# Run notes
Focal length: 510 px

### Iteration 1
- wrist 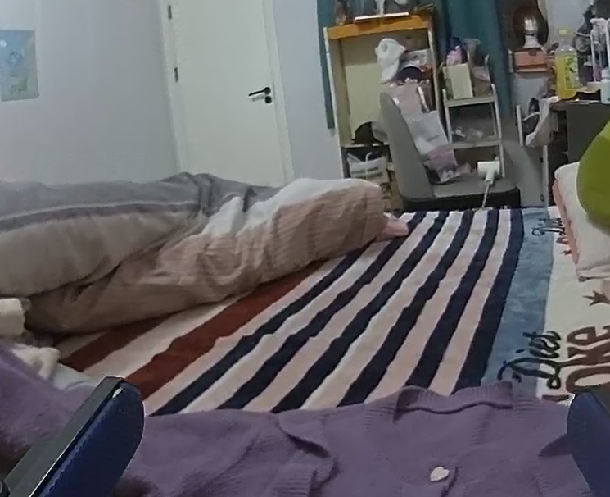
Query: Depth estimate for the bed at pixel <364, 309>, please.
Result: 0.84 metres
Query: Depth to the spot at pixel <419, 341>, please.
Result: 0.70 metres
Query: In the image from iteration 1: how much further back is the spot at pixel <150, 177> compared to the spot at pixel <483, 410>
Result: 3.13 metres

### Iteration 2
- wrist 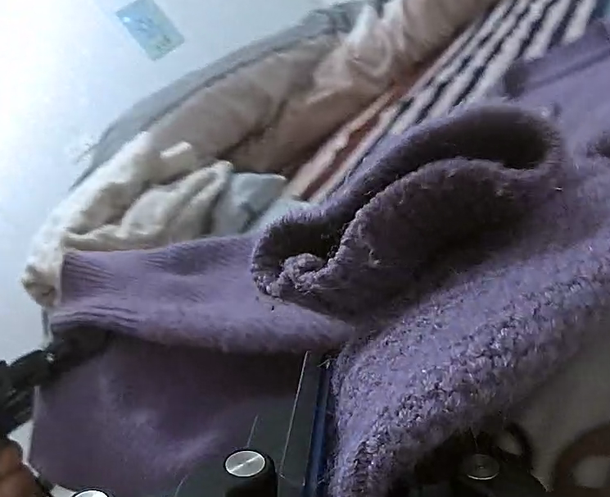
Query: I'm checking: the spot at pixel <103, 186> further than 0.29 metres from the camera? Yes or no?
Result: yes
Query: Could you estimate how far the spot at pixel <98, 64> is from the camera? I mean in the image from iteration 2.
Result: 2.66 metres
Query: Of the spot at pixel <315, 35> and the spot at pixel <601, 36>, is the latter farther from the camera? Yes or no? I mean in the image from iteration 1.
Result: no
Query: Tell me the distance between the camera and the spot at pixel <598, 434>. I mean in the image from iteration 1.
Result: 0.09 metres
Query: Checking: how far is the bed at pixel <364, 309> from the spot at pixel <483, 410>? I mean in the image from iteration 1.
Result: 0.37 metres
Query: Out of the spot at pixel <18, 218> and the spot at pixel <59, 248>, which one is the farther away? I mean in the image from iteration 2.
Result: the spot at pixel <18, 218>
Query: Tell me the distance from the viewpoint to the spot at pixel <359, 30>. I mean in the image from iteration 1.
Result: 2.80 metres
